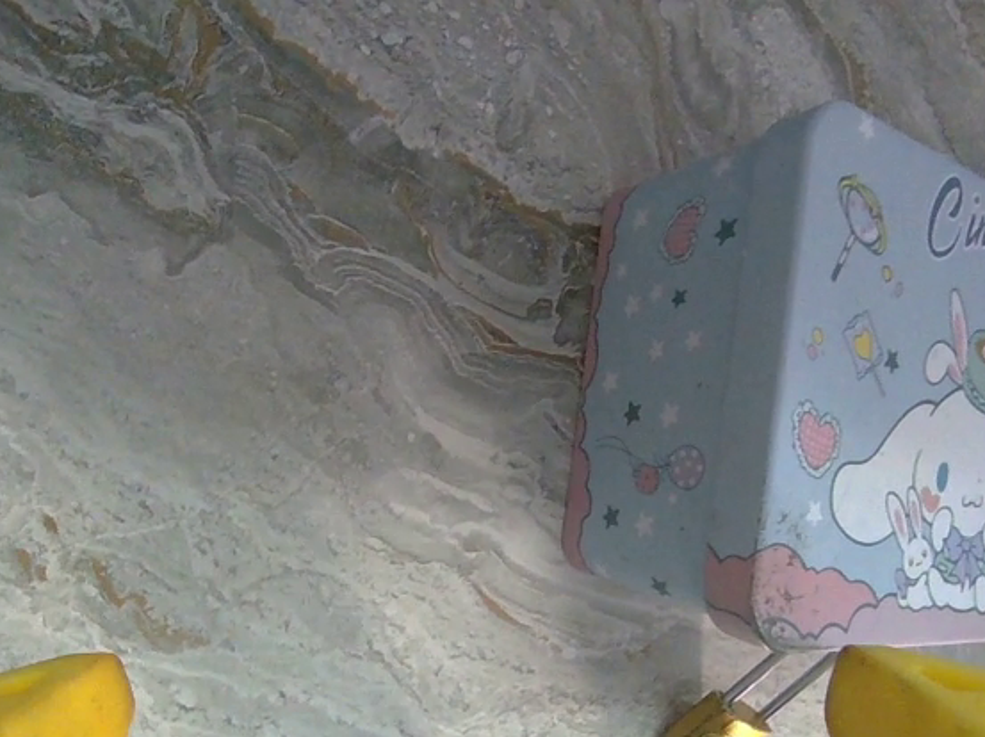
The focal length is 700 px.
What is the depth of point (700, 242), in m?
0.18
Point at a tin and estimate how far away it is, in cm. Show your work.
Position in the image: (813, 392)
Edge pixels: (794, 116), (794, 648)
Size in pixels = 648 − 116 = 532 px
Physical size ≈ 12.3 cm
Distance from the camera = focal length × physical size ÷ size in pixels = 700 × 12.3 ÷ 532 = 16.2 cm
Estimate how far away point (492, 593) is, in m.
0.21
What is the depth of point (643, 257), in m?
0.20
